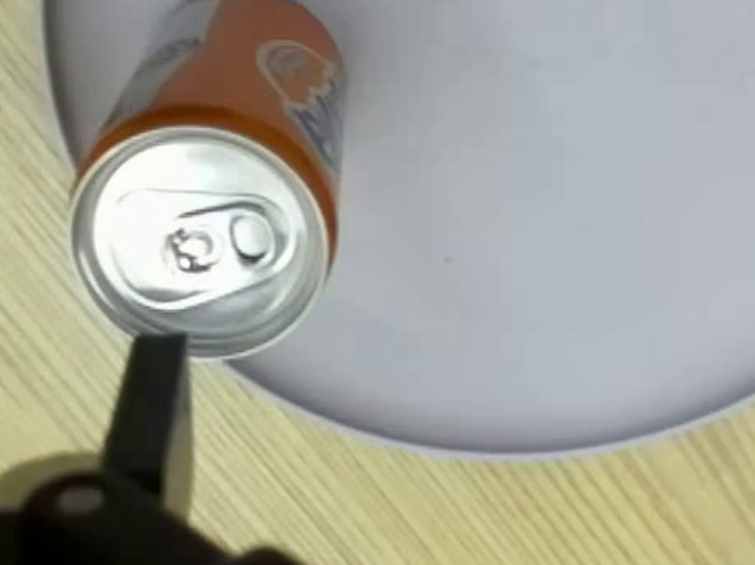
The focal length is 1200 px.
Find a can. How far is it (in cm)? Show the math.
Location: (207, 174)
Endpoints: (80, 165), (337, 176)
Size in the image = √((337 − 80)² + (176 − 165)²) = 257 px
True size ≈ 5.2 cm
Distance = focal length × true size / size in the image = 1200 × 5.2 / 257 = 24.3 cm
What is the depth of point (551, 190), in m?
0.349
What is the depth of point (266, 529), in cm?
41.1
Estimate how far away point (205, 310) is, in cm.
25.2
